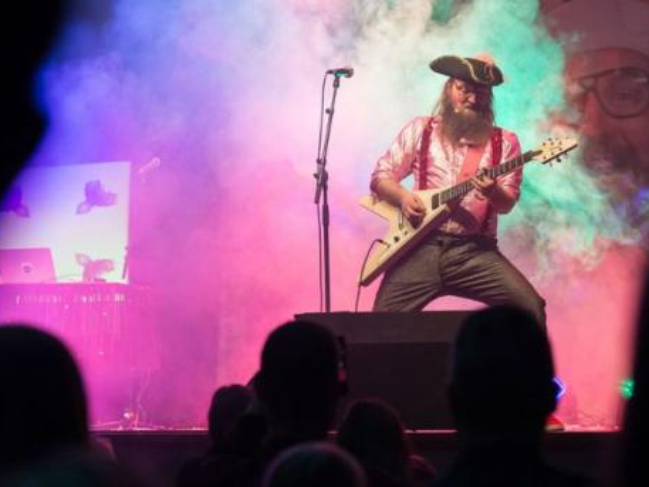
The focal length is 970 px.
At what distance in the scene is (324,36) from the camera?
31.4 feet

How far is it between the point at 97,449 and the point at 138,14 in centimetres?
910

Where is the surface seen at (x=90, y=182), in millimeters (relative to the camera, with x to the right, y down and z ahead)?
(-2399, -625, 9944)

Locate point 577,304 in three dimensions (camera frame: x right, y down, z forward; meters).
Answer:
(2.26, 0.55, 8.67)

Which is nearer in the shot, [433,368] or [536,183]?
[433,368]

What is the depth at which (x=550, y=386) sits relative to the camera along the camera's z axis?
5.98 ft

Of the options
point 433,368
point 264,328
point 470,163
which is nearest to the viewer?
point 433,368

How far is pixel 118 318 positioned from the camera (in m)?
8.92

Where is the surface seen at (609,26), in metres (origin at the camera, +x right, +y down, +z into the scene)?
(2.58, -1.96, 8.77)

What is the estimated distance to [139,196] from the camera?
390 inches

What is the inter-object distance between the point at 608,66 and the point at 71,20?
5.51 metres

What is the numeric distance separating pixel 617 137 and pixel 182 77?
4321mm

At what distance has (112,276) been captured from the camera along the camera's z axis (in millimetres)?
9631

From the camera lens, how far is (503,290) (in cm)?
750

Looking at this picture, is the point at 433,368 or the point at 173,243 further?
the point at 173,243

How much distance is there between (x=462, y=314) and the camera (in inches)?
232

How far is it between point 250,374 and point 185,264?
1292 mm

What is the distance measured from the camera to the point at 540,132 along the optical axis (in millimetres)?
8790

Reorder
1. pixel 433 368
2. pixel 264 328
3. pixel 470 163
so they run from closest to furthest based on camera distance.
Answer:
pixel 433 368 → pixel 470 163 → pixel 264 328

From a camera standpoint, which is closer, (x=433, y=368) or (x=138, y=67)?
(x=433, y=368)

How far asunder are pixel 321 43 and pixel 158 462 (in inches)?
197

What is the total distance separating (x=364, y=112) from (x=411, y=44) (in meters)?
0.78

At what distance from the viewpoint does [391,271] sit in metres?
7.95
